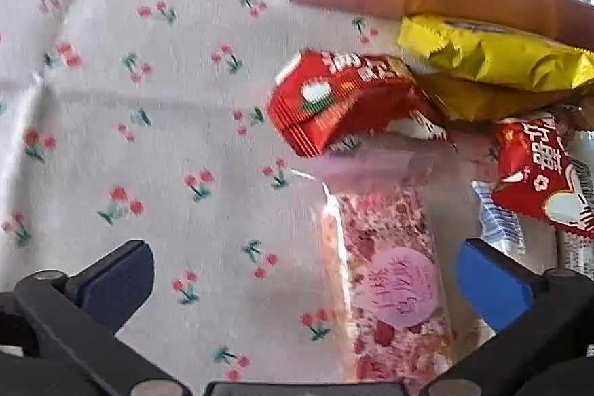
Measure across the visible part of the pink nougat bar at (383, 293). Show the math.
Real span ≈ 3.6 cm
Endpoints: (335, 301), (440, 284)
Span in the image = √((440 - 335)² + (301 - 284)²) = 106 px
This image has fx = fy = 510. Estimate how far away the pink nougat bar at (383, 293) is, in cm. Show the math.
Distance = focal length · real span / span in the image = 510 · 3.6 / 106 = 17.3 cm
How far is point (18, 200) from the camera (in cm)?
17.0
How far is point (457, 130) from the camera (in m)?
0.220
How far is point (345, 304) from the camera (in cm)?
15.8
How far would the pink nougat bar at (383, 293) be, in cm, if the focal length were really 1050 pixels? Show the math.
Distance = focal length · real span / span in the image = 1050 · 3.6 / 106 = 35.7 cm
